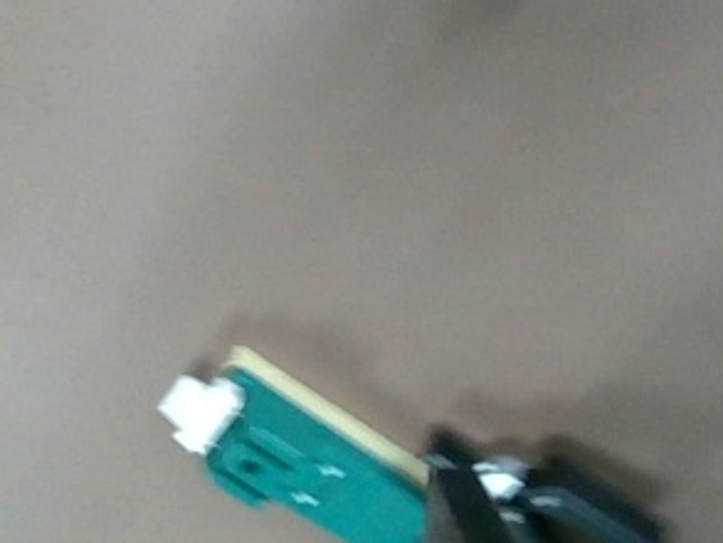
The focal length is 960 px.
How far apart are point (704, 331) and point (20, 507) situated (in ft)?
1.182

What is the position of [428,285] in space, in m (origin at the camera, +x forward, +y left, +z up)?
(0.440, -0.028, -0.005)

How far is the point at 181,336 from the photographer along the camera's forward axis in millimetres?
464

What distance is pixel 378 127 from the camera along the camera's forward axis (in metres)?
0.408

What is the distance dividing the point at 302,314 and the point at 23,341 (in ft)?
0.478

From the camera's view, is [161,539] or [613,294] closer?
[613,294]

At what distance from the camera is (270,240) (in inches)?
17.16

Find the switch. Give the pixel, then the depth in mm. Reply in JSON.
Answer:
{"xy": [317, 467], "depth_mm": 448}

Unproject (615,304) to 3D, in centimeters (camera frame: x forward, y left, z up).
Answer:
(43.8, -10.7, -1.3)

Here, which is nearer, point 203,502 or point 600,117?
point 600,117

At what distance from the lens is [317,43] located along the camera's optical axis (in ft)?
1.289

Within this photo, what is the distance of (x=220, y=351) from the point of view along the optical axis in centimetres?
46.6

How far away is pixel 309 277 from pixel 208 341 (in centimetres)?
6.3

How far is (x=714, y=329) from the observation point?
0.440 m

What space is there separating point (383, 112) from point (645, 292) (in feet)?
0.447

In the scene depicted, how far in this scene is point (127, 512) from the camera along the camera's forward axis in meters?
0.519

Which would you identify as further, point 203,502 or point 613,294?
point 203,502

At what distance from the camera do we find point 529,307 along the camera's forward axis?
1.449 ft
